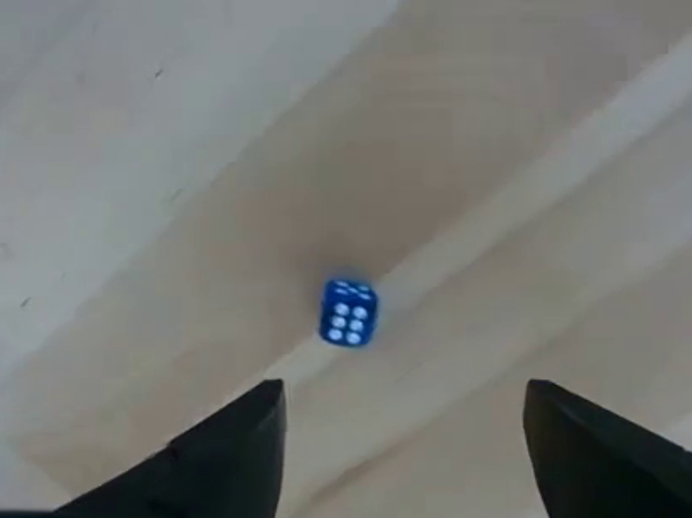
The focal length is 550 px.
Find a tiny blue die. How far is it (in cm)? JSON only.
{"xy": [345, 312], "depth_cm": 14.1}
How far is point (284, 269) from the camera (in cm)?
13.9
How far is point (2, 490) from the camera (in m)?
0.162
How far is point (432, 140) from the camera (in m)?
0.129
